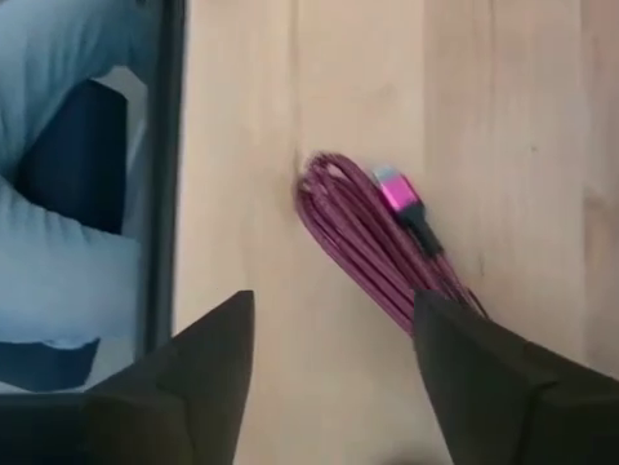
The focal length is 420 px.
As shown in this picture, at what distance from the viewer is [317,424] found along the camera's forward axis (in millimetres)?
155

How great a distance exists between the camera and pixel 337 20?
0.531 ft

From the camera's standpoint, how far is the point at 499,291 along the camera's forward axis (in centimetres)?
13.5

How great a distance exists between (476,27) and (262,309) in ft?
0.417

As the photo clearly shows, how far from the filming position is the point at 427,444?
140mm

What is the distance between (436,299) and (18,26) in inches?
25.04

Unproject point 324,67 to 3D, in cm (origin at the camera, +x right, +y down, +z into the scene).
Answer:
(0.6, -6.4, 16.3)

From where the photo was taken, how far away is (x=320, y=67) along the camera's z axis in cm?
16.3

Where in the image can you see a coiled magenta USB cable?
[372,246]

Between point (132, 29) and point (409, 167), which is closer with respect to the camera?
point (409, 167)

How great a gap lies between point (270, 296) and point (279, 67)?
9.2 centimetres

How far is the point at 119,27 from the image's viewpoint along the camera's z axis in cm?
56.2

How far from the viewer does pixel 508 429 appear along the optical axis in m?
0.068

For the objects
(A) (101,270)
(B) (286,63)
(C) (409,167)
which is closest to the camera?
(C) (409,167)

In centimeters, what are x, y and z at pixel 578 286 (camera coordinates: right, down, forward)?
(8.1, 1.6, 12.7)

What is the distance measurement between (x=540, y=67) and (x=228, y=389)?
5.27 inches

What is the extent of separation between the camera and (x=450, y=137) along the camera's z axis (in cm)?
14.4

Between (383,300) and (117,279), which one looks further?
(117,279)
